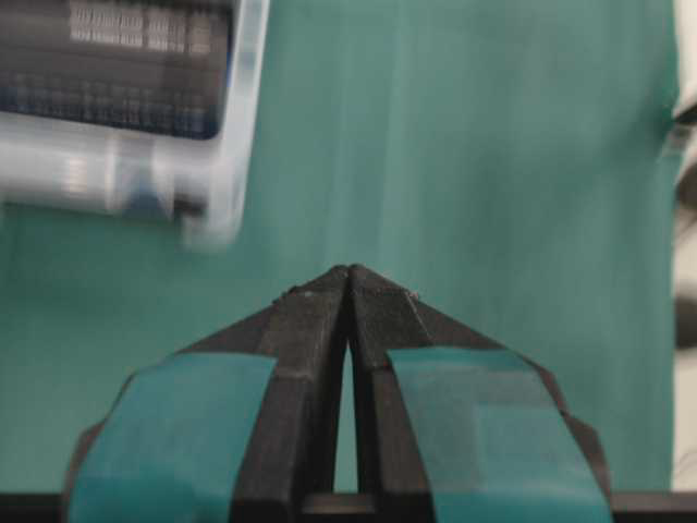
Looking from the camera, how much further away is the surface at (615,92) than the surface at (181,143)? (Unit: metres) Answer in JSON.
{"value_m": 0.224}
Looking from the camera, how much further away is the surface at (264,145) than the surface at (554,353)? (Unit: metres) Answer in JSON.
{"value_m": 0.369}
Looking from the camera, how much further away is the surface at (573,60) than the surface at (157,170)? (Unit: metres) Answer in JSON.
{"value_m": 0.185}
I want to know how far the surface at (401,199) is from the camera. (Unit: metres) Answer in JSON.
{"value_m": 0.496}
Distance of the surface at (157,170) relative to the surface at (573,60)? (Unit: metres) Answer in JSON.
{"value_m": 0.352}
